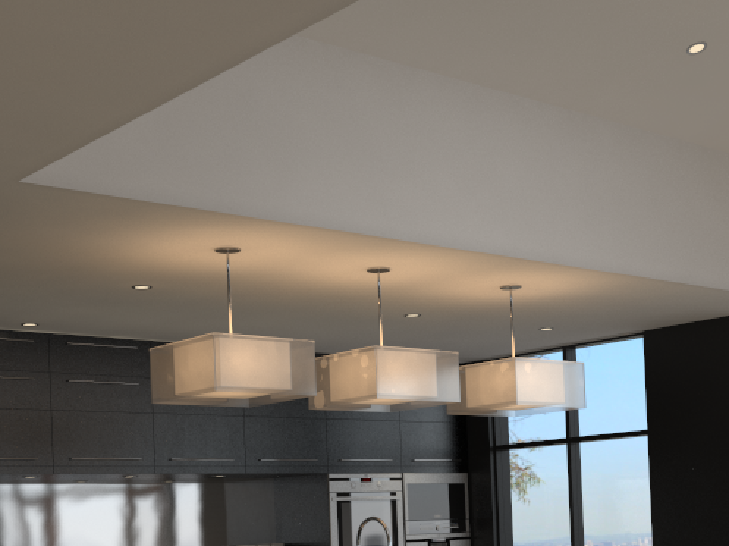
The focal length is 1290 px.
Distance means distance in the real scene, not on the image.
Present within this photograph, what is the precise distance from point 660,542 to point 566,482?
1.05 metres

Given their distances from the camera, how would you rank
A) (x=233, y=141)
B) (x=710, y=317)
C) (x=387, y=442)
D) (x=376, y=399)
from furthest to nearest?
1. (x=387, y=442)
2. (x=710, y=317)
3. (x=376, y=399)
4. (x=233, y=141)

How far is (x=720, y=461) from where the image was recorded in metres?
8.44

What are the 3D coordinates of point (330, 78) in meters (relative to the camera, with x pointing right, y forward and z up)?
(-0.14, 5.94, 0.83)

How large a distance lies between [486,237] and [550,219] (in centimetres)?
49

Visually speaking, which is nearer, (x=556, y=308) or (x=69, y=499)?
(x=556, y=308)

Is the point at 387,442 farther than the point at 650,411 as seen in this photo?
Yes

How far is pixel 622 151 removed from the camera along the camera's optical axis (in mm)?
7177

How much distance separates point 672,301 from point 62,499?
4258 millimetres

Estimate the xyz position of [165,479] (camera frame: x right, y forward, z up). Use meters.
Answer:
(-1.45, 9.32, -1.48)

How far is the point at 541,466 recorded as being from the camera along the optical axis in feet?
32.2

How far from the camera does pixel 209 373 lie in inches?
222

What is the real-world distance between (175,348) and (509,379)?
188 cm

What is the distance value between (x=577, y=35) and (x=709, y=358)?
10.2ft

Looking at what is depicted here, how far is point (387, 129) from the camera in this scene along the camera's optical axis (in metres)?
6.10

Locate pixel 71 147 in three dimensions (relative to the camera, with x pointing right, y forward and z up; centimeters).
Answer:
(-98, 451, 40)

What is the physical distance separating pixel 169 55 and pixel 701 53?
3.77 meters

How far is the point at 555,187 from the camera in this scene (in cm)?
678

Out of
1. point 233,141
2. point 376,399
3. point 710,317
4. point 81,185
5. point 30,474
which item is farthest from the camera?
point 710,317

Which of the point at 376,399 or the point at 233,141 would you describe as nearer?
the point at 233,141

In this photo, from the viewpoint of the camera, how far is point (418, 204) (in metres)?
6.15

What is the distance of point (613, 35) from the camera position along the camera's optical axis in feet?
21.0

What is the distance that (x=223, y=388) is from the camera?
5.62m
